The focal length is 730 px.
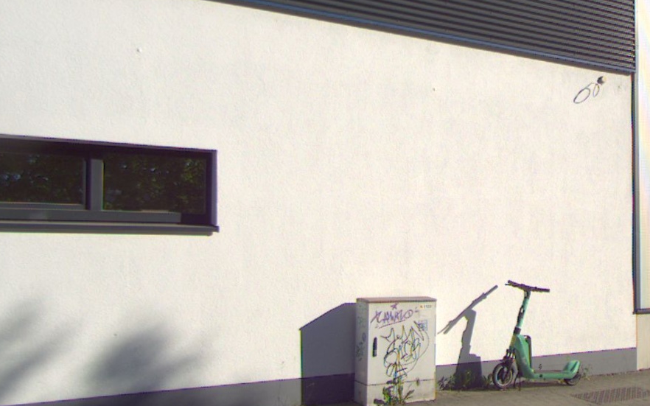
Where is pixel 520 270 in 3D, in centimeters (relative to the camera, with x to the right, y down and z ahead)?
(234, 78, 848)

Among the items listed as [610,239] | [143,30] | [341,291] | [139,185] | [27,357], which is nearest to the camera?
[27,357]

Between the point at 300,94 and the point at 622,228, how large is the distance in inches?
181

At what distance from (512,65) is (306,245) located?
335cm

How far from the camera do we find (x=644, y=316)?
363 inches

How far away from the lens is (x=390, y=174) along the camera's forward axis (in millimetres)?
7946

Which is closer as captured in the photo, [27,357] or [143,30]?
[27,357]

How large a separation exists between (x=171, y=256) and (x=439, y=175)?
2970 mm

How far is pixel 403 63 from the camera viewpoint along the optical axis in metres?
8.10

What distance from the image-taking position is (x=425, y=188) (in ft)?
26.5

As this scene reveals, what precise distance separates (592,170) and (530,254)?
4.80 feet

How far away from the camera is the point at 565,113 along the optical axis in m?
8.90

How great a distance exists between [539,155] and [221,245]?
3975mm

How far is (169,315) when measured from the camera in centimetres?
707

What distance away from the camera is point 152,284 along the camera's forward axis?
7.06 m

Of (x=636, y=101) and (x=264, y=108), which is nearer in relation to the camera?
(x=264, y=108)

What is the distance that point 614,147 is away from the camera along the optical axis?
30.1 feet

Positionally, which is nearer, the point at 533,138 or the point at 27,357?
the point at 27,357

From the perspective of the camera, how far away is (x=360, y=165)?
309 inches

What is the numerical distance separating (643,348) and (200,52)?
6.58 metres

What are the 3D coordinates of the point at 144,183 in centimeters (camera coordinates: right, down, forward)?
(-234, -24, 1046)

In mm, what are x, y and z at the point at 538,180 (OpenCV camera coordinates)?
(2608, -284, 8667)

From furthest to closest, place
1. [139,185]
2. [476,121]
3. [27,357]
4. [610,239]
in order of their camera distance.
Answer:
[139,185] → [610,239] → [476,121] → [27,357]
